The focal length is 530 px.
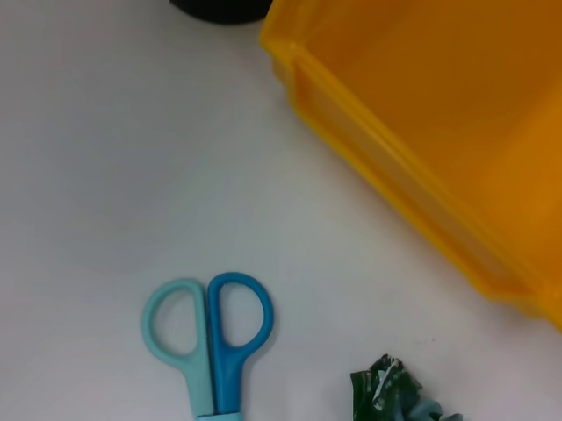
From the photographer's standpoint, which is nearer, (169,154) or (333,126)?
(333,126)

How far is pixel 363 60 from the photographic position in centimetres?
24.4

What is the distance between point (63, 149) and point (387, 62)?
5.91 inches

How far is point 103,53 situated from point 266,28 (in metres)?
0.101

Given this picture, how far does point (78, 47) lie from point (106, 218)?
3.19 inches

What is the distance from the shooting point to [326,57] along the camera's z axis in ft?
0.720

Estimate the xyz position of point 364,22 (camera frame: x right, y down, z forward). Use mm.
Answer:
(33, -80, 225)

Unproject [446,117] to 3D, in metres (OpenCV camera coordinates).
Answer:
(0.072, -0.043, 0.242)

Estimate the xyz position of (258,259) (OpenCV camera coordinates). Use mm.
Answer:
(-12, 20, 228)

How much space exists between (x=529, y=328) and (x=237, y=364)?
12.3 centimetres

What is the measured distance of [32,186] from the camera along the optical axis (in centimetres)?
23.1

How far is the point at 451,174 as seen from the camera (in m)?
0.237

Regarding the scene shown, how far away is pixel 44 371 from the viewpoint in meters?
0.217

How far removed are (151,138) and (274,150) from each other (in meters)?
0.055

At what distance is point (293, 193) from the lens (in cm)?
23.4

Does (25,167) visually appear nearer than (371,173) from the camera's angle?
No

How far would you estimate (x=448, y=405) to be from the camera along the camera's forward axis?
220mm

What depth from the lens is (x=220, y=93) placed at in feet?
0.793

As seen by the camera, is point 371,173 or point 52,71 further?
point 52,71

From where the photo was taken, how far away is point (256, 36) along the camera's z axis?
248 millimetres

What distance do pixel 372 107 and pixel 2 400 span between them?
19.8 centimetres
